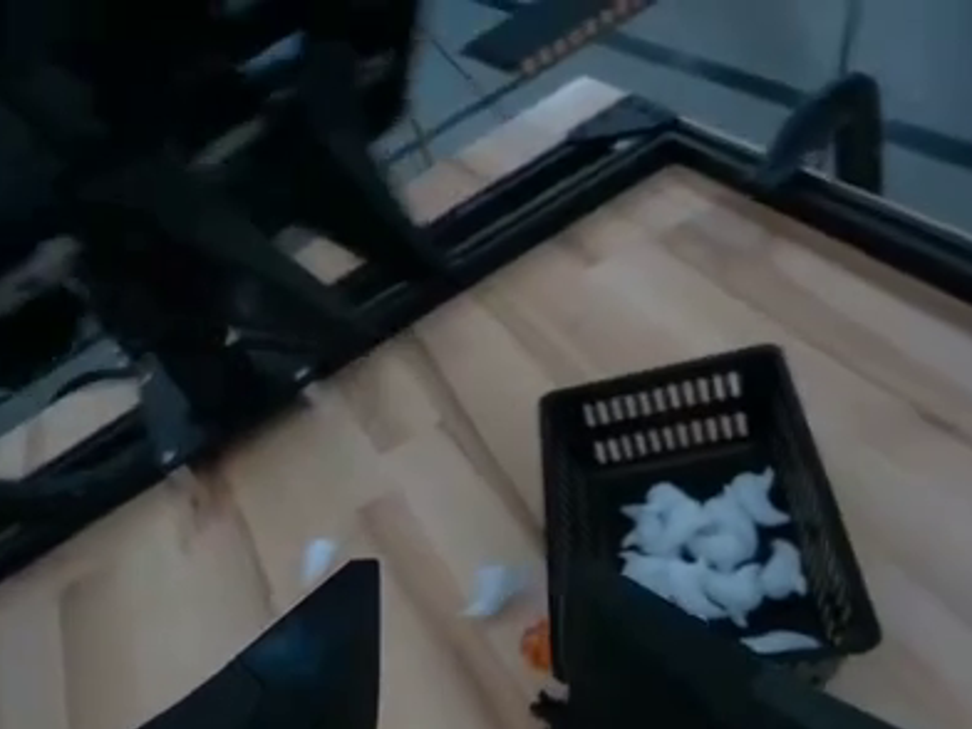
Prompt: What is the fingertip distance to the basket @ <695, 422> (inches)?
Response: 13 inches.

